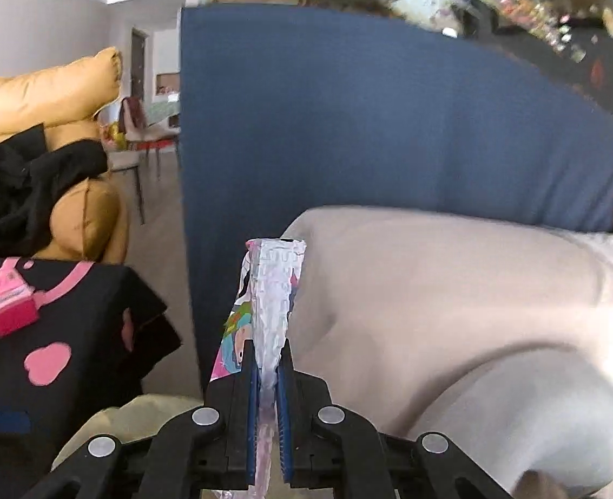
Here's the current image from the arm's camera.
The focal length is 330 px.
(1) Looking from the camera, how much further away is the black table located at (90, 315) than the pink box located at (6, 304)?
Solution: 8.9 centimeters
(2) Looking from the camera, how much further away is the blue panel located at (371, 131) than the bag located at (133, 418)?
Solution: 15.2 centimeters
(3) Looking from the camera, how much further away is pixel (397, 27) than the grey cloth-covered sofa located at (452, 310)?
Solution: 12.7 centimeters
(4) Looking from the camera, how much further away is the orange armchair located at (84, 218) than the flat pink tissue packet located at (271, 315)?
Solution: 42.9 centimeters
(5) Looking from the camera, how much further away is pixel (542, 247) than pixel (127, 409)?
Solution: 8.3 centimeters
